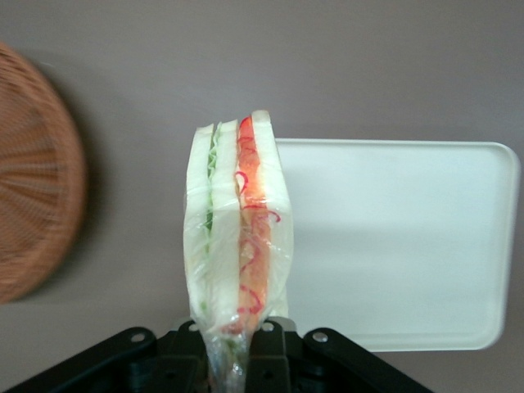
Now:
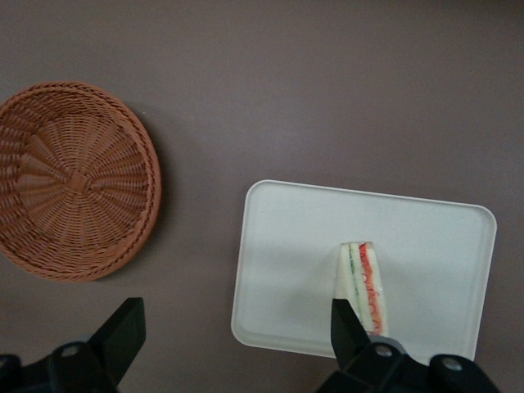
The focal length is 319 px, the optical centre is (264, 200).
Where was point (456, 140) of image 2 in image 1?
[461, 63]
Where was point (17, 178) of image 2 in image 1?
out of view
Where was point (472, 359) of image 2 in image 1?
[498, 327]
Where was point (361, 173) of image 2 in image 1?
[349, 118]
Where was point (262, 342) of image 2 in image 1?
hidden
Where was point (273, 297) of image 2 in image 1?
hidden
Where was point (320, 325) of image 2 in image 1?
[317, 315]
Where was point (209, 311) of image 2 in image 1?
[175, 318]
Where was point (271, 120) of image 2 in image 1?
[225, 59]
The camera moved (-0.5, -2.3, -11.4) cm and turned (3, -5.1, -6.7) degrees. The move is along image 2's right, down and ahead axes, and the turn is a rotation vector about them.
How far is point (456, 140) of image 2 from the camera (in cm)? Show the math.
In image 1: (461, 63)
Lens distortion: small
Corrected for the turn = (461, 63) rotated by (-3, 5.1, 6.7) degrees = (513, 101)
Shift in x = 513 - 456 = 57 px
Pixels from centre = 513 - 264 = 249 px
Depth = (focal length * move right - pixels from centre * move ahead) / shift = (319 * (-0.5) - 249 * (-11.4)) / 57 = (-159.5 - (-2838.6)) / 57 = 2679.1 / 57 = 47.0 cm
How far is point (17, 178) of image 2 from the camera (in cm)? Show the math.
In image 1: out of view, so can't triangulate
Depth by eye: about 50.7 cm
